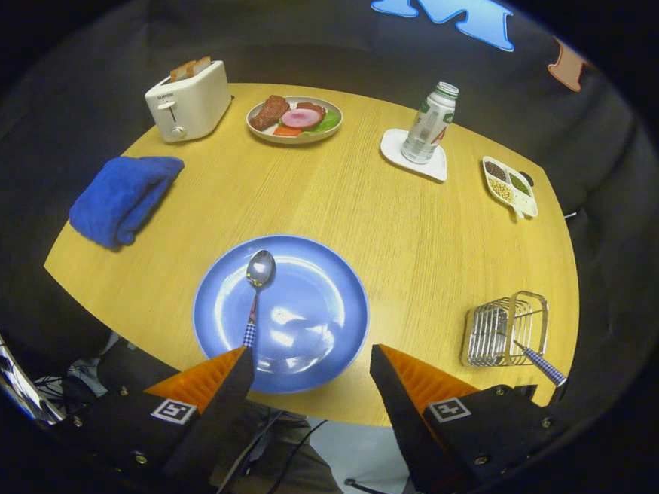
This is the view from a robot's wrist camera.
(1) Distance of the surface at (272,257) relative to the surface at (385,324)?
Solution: Roughly 6.6in.
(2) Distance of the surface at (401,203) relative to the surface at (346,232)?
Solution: Roughly 4.6in.
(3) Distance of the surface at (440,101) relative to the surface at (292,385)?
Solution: Roughly 19.3in.
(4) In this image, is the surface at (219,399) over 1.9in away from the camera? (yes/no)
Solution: Yes.
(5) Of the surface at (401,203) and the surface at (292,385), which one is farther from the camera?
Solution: The surface at (401,203).
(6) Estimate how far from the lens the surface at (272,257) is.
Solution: Roughly 11.5in.
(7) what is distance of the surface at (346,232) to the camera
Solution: Roughly 13.7in.
